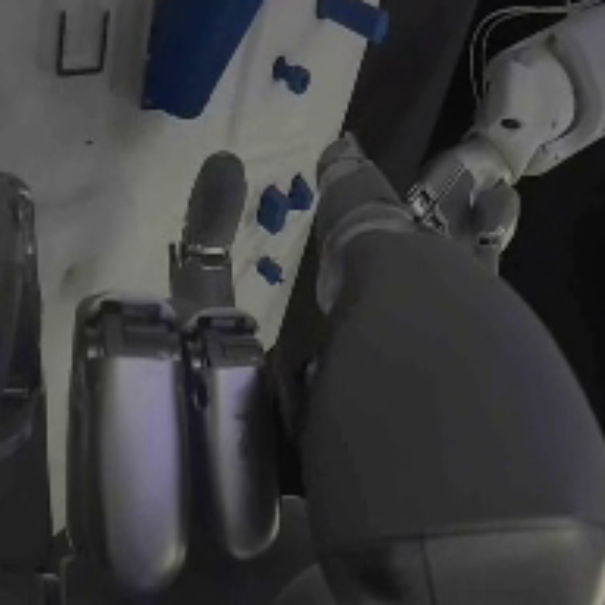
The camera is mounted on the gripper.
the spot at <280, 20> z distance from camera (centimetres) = 21.5
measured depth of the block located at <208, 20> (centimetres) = 13.5
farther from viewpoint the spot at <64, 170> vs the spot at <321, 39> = spot at <321, 39>
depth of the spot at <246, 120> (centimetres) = 23.9
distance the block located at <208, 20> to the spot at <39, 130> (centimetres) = 7.2
